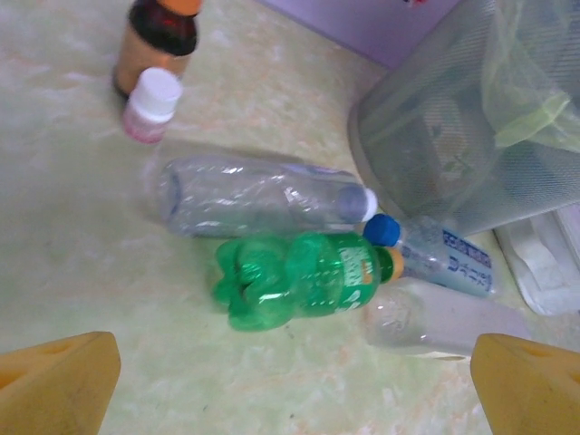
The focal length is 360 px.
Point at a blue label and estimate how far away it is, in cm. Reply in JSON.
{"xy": [435, 254], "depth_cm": 32.1}
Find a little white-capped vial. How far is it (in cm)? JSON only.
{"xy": [149, 104], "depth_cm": 22.1}
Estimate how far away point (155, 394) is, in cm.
19.9
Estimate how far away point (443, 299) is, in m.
0.29
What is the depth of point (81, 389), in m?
0.08
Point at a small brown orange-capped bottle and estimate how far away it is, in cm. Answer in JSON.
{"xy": [159, 36], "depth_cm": 21.4}
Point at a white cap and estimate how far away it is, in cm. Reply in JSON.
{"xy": [371, 204], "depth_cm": 30.7}
